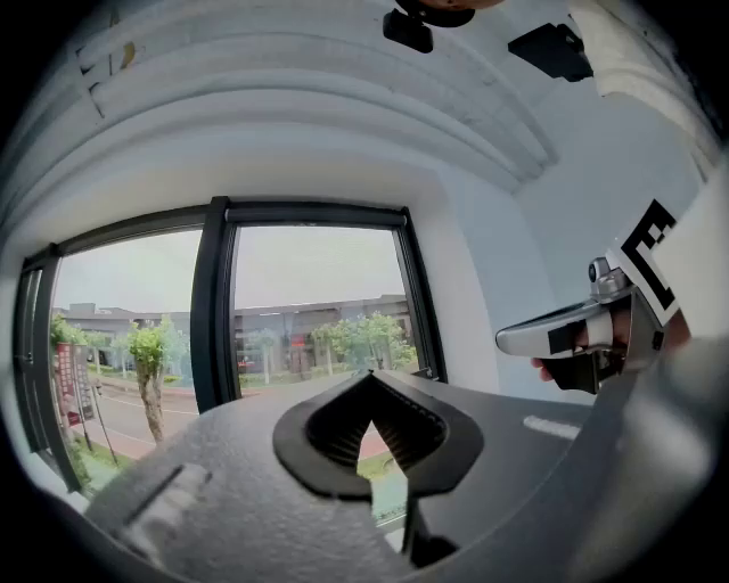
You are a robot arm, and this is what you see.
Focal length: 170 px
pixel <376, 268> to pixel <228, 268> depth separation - 0.25 metres
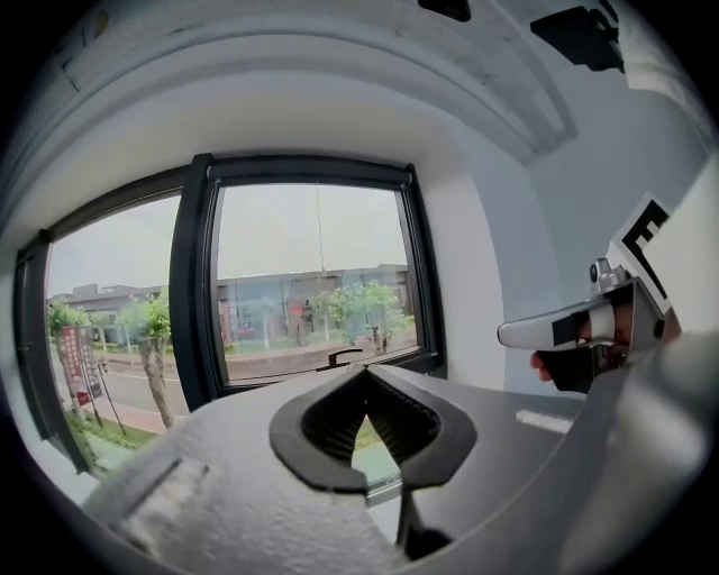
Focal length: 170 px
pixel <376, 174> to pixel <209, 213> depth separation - 0.22 metres
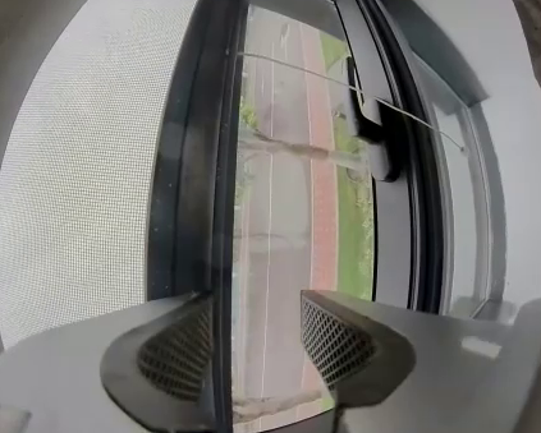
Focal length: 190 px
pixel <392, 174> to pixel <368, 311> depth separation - 0.15 metres
